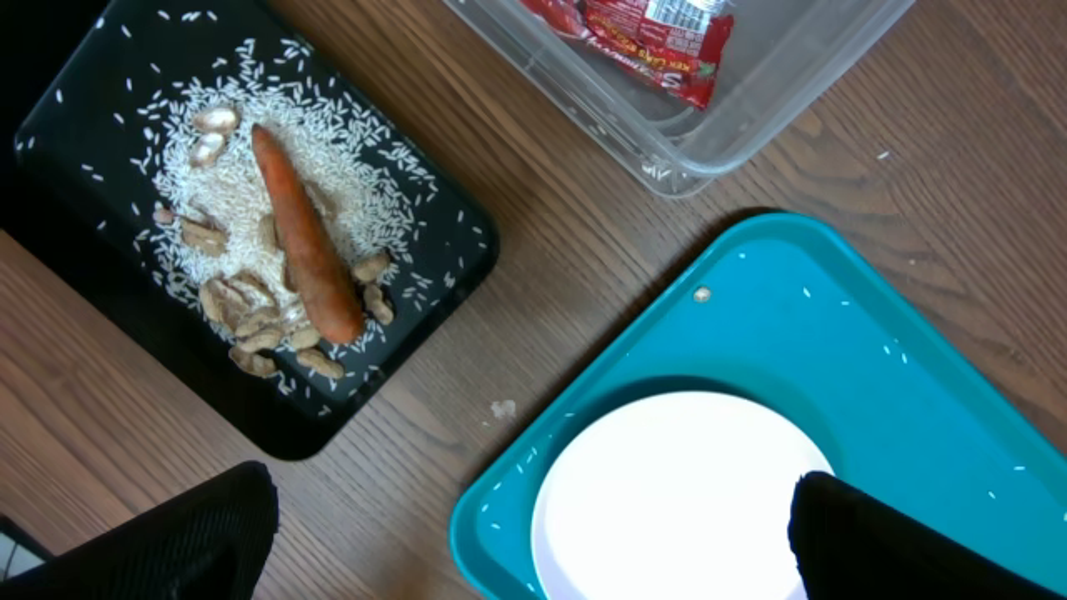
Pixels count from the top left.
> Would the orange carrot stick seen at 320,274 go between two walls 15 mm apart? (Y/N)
N
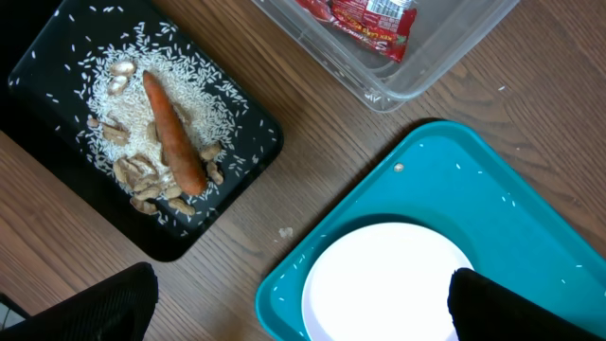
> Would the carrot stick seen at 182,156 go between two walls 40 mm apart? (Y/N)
Y
